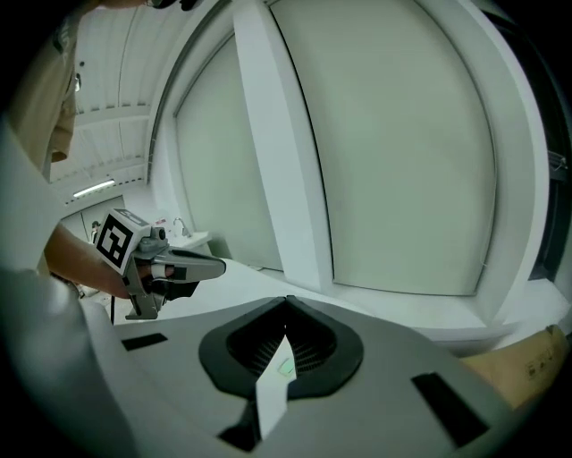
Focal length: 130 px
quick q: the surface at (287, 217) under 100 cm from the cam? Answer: Yes
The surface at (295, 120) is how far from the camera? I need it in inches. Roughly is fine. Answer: 18 in
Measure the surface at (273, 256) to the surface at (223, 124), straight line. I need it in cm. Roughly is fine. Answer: 104 cm
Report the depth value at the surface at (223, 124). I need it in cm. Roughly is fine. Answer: 80 cm
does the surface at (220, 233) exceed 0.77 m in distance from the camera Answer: Yes
